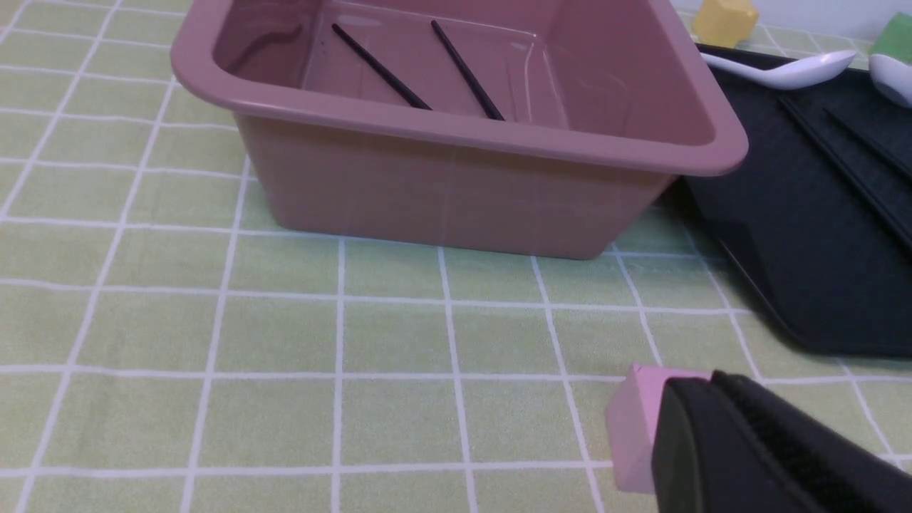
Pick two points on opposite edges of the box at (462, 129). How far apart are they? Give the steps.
Actual size: about 20.2 cm
Edge pixels: (239, 129), (743, 129)
Size in pixels = 743 - 239 = 504 px
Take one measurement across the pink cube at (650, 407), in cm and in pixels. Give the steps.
Actual size: about 4.7 cm
Edge pixels: (614, 481), (670, 368)
Size in pixels = sqrt((670 - 614)^2 + (481 - 368)^2) = 126 px
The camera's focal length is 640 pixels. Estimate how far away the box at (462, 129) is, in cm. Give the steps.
Depth = focal length * actual size / size in pixels = 640 * 20.2 / 504 = 25.7 cm
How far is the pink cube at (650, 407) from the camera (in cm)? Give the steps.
Depth = focal length * actual size / size in pixels = 640 * 4.7 / 126 = 23.9 cm
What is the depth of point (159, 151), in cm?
31.7
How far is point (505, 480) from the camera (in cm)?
23.4
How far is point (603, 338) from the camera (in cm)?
29.2
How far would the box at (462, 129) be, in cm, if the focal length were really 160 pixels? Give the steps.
Depth = focal length * actual size / size in pixels = 160 * 20.2 / 504 = 6.4 cm
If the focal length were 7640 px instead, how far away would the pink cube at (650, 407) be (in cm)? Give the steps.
Depth = focal length * actual size / size in pixels = 7640 * 4.7 / 126 = 285.0 cm
